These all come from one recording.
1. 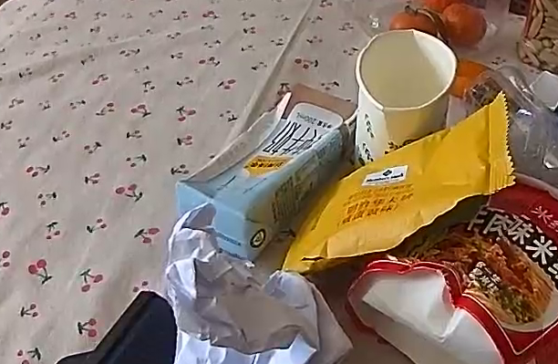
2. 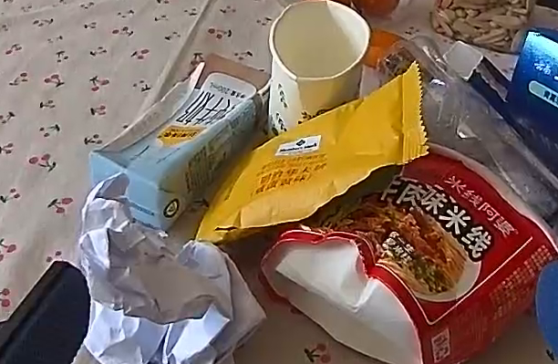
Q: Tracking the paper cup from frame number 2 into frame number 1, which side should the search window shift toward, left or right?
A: Right
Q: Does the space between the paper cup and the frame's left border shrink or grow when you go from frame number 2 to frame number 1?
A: Grow
